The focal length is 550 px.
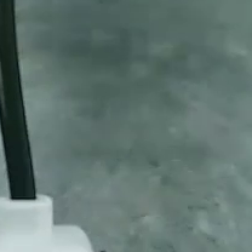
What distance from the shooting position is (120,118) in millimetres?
190

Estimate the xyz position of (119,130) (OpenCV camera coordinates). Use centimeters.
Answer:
(-0.2, 0.1, 19.2)

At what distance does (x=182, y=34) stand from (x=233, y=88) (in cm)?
2.6

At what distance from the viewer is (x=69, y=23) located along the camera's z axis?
173 millimetres

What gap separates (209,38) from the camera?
18.2cm

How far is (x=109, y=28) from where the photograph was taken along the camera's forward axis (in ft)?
0.578

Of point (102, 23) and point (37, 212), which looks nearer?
point (37, 212)

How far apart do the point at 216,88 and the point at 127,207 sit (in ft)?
0.174

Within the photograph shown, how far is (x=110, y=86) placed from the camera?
0.184m

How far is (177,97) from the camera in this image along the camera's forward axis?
18.9cm

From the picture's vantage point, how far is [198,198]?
0.209m

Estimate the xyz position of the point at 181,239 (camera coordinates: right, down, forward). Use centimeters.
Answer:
(2.1, 4.4, 21.6)

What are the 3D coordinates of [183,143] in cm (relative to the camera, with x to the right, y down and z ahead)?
(2.0, 0.6, 19.8)

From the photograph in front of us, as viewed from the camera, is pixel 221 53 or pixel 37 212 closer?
pixel 37 212

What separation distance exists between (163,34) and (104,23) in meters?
0.019

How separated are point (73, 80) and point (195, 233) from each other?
0.078 metres

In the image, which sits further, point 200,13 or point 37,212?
point 200,13

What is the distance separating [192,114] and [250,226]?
5.4 centimetres

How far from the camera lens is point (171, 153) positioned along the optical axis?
198mm

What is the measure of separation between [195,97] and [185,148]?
0.019 metres

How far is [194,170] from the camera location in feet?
0.665
